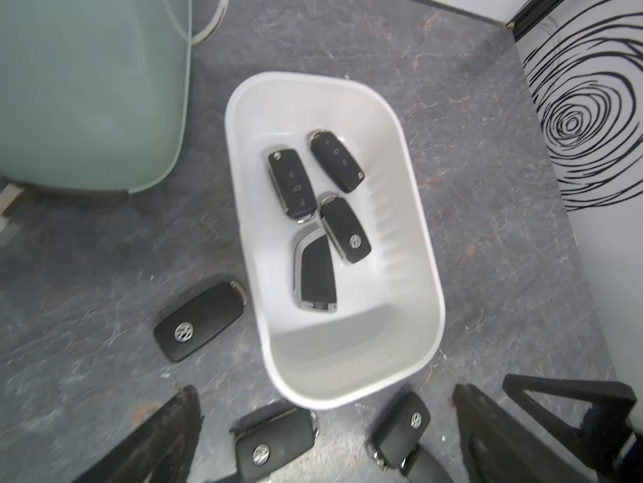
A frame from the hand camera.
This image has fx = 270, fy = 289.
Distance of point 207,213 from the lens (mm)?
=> Measured from the camera, point 207,213 is 246 millimeters away.
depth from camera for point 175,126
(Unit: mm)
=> Point 175,126 is at a depth of 213 millimeters.
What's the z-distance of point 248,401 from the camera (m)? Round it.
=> Looking through the camera, point 248,401 is about 0.23 meters away.
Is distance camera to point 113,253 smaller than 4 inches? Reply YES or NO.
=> NO
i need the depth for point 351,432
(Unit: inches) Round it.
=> The z-distance from the camera to point 351,432 is 10 inches.
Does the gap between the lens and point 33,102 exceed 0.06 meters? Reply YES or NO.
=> YES
